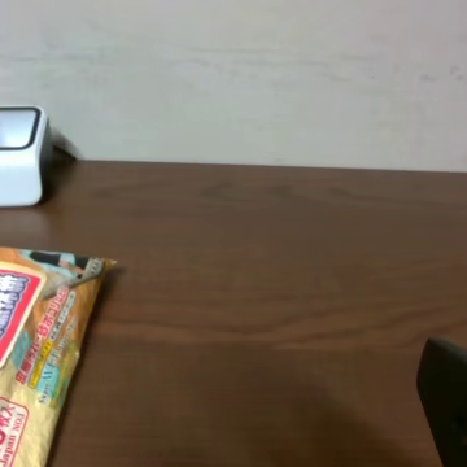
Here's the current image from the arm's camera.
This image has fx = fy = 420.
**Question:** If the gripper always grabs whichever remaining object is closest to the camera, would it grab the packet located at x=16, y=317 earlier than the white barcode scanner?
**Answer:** yes

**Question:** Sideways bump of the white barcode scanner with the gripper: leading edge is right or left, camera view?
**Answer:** left

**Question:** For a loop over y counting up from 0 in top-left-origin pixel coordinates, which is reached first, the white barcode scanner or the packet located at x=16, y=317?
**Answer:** the white barcode scanner

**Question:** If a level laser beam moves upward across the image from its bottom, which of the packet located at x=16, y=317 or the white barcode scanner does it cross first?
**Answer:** the packet

